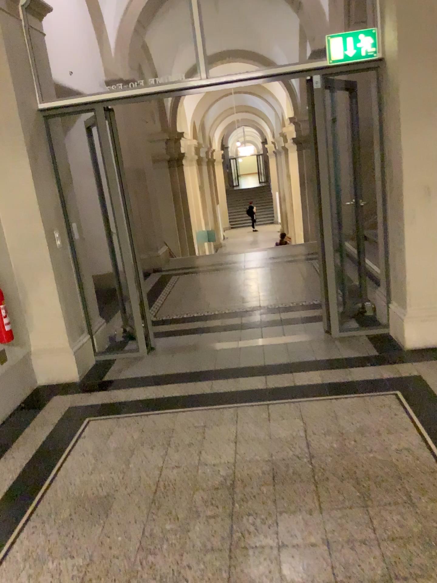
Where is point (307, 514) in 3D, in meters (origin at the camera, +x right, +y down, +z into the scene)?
(0.40, 1.02, 2.16)

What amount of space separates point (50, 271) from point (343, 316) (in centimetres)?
253

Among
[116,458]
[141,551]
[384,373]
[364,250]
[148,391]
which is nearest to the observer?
[141,551]

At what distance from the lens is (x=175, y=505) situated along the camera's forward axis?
7.66ft

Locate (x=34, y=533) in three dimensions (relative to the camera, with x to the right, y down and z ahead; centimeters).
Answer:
(-86, 116, 227)

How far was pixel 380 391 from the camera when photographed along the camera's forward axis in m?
3.14

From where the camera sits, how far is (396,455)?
2486 mm

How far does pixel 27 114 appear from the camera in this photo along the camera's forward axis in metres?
3.60

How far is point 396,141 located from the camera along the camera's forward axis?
346 centimetres

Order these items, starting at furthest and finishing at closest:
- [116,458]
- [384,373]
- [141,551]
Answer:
[384,373] > [116,458] > [141,551]

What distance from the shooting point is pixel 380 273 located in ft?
15.0

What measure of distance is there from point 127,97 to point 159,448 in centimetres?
263

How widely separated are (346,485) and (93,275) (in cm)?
313

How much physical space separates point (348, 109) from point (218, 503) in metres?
3.32

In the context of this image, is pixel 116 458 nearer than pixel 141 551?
No

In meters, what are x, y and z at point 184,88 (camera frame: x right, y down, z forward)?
(-0.26, -1.51, 3.74)

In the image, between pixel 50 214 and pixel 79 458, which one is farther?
pixel 50 214

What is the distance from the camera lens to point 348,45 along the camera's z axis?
3545 mm

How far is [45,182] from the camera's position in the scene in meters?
3.79

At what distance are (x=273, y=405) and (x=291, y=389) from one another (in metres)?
0.25

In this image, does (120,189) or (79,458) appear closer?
(79,458)

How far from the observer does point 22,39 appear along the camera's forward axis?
3.60 m

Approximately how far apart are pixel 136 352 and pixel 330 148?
249 cm
